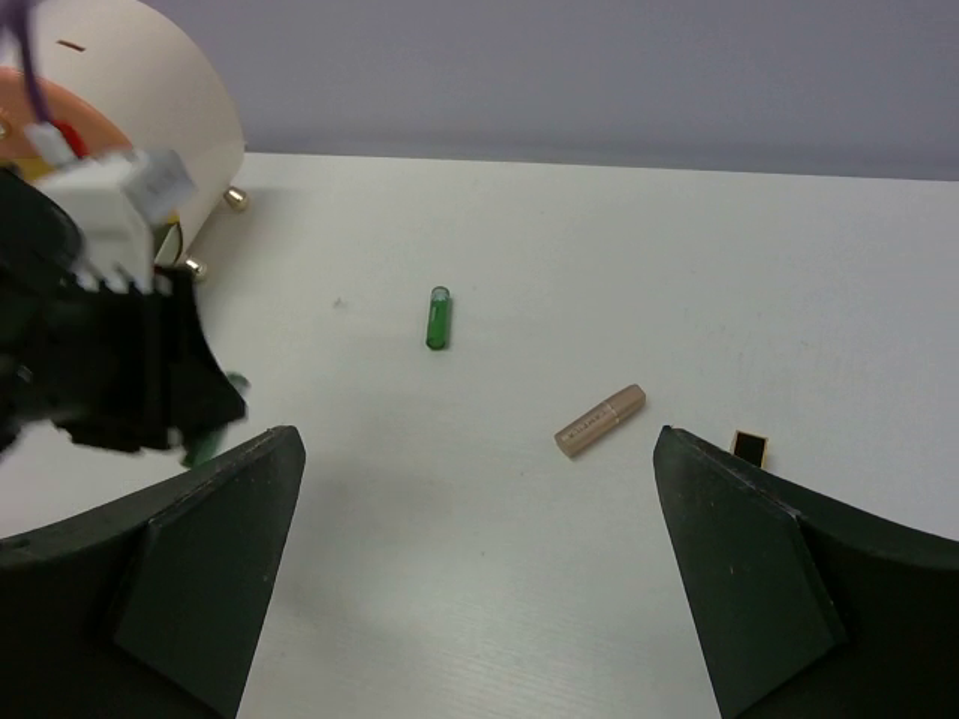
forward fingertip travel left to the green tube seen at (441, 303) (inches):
12.8
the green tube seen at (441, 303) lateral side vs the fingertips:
left
